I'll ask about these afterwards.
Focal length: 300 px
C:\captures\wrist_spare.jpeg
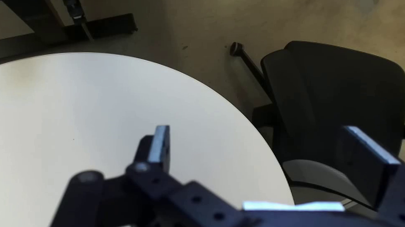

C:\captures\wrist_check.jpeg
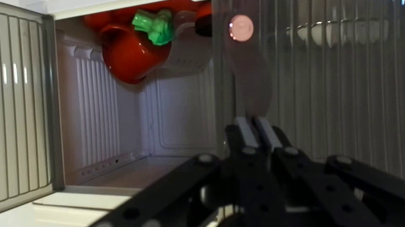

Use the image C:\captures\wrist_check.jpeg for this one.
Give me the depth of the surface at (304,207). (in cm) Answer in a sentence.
The depth of the surface at (304,207) is 10.2 centimeters.
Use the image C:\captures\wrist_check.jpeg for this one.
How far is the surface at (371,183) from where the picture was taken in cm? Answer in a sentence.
From the lens, the surface at (371,183) is about 11.1 centimeters away.
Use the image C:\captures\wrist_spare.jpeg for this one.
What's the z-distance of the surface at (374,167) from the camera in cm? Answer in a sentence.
Along the camera's viewing axis, the surface at (374,167) is 13.1 centimeters out.
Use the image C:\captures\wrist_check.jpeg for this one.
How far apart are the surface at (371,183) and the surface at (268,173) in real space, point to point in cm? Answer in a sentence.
As the crow flies, the surface at (371,183) to the surface at (268,173) is 3.8 centimeters.
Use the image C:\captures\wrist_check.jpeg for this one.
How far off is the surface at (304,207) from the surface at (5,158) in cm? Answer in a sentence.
The 3D distance between the surface at (5,158) and the surface at (304,207) comes to 30.8 centimeters.
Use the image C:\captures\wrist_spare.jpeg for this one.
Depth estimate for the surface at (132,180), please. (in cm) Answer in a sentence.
The photo places the surface at (132,180) at a depth of 11.1 centimeters.
